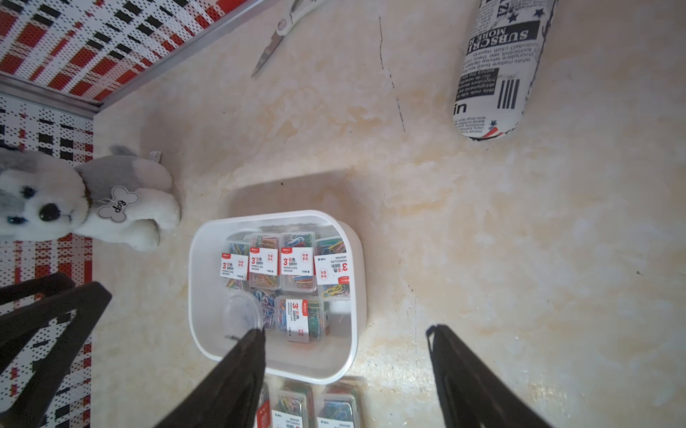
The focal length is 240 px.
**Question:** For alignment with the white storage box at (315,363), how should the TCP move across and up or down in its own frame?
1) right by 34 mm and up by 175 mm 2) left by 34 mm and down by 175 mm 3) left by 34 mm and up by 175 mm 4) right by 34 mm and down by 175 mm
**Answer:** 2) left by 34 mm and down by 175 mm

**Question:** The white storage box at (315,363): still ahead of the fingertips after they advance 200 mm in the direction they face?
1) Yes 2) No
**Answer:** 2) No

